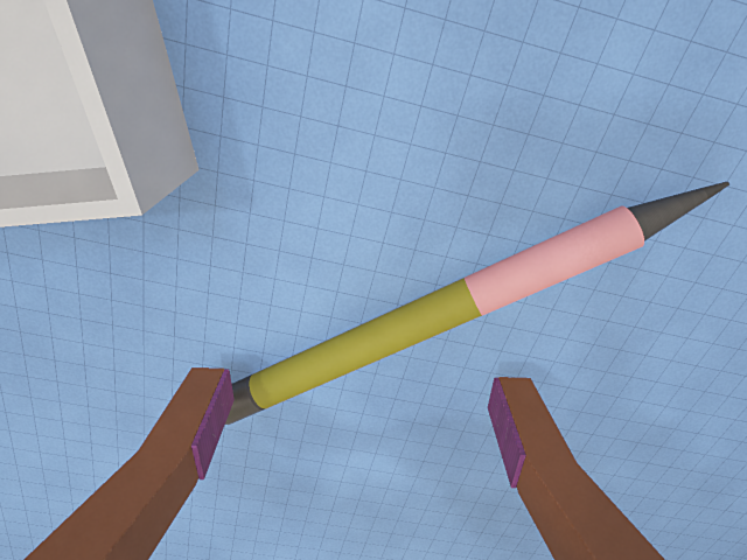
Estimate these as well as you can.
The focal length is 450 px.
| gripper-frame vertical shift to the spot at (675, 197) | 5.3 cm up |
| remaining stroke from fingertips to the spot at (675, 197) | 0.6 cm |
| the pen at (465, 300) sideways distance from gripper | 2.6 cm to the right |
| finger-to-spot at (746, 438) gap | 13.3 cm |
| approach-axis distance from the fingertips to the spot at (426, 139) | 1.2 cm |
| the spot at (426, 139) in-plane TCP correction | 1.5 cm to the right, 6.5 cm up |
